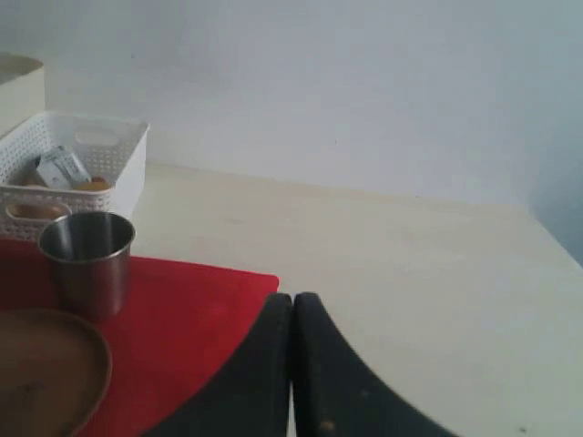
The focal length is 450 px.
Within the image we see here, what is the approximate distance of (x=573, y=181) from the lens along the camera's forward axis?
2.273ft

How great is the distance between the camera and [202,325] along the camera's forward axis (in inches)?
16.29

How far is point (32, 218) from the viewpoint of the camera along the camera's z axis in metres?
0.46

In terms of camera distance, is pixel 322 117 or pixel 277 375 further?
pixel 322 117

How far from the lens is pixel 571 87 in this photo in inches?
24.30

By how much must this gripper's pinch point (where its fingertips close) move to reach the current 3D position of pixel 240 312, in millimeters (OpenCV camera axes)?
(-49, 75, 313)

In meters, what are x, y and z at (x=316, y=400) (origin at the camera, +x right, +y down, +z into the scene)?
(0.004, 0.031, 0.070)

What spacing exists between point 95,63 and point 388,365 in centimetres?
55.0

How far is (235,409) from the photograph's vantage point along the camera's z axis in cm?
6.7

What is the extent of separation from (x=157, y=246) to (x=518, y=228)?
0.52 meters

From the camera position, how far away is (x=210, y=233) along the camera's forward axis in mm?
566

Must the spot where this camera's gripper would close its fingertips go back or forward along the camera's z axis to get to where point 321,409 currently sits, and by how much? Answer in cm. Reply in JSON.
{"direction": "back", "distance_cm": 5.3}

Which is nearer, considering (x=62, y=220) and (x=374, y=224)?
(x=62, y=220)

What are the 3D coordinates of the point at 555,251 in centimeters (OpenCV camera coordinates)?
(37.2, 7.2, 63.5)

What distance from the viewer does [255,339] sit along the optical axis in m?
0.09

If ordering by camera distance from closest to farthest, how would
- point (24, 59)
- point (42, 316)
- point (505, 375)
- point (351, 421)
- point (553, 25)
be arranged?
point (351, 421), point (42, 316), point (505, 375), point (553, 25), point (24, 59)

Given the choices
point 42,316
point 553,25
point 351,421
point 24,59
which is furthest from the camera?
point 24,59

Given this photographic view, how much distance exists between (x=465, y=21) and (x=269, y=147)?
0.32m

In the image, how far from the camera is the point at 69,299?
1.259 feet

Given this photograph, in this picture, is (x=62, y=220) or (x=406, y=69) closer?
(x=62, y=220)

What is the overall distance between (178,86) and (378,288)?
39.6 centimetres

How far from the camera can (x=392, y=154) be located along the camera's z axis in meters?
0.69

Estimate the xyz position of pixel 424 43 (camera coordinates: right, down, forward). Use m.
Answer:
(0.178, -0.208, 0.598)

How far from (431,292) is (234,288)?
22.7 cm

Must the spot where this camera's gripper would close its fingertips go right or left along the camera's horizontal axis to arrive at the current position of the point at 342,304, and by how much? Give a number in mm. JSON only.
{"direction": "right", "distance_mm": 55}

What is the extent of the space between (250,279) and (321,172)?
0.29 metres

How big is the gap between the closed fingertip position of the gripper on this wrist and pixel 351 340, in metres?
0.34
